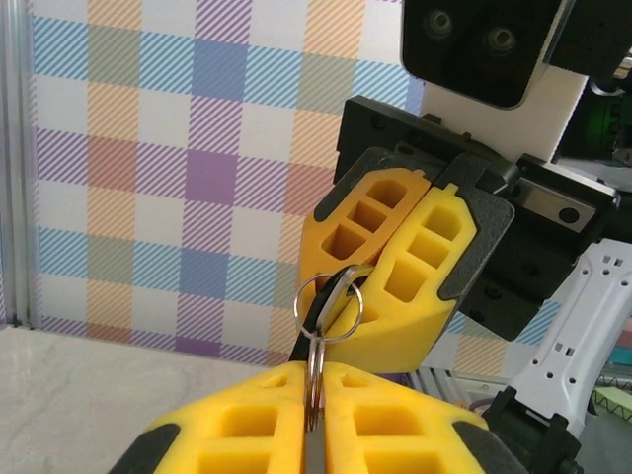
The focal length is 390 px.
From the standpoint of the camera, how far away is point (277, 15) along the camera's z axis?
0.606 metres

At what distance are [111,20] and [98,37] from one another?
0.114 feet

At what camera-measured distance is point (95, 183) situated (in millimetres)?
681

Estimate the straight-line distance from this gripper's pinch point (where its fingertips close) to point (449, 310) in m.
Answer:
0.042

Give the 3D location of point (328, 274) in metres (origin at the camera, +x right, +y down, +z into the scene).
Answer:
(0.005, 0.010, 0.111)

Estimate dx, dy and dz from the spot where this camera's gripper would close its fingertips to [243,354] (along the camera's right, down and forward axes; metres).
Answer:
(-0.128, 0.185, 0.644)

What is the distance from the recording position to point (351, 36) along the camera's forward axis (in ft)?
1.996

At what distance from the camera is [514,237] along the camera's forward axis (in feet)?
0.478

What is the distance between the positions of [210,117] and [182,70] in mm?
86

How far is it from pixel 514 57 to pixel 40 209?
801 millimetres

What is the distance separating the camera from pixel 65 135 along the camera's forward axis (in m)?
0.664

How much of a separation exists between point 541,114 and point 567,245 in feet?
0.158

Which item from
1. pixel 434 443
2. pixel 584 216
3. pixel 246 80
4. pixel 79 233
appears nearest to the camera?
pixel 434 443

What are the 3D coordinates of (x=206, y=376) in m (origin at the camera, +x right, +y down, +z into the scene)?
(-0.162, 0.217, 0.604)

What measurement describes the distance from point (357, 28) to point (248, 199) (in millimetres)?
328

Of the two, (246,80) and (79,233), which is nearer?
(246,80)

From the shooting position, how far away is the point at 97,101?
0.650 meters

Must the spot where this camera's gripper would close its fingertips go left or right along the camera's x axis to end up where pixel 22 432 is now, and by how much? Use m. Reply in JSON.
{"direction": "left", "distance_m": 0.339}

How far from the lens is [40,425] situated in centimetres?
46.4

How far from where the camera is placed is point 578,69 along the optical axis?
106mm

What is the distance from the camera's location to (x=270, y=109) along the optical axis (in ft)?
2.103

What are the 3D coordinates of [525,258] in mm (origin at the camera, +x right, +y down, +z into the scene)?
(81, 8, 145)

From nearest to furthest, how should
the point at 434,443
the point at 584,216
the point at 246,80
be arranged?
the point at 434,443 → the point at 584,216 → the point at 246,80

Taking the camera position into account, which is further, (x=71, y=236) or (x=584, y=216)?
(x=71, y=236)

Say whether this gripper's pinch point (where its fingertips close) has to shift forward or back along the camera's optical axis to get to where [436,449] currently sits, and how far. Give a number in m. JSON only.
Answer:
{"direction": "back", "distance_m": 0.036}

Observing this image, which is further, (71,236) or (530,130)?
(71,236)

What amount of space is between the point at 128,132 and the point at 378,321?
67.7 cm
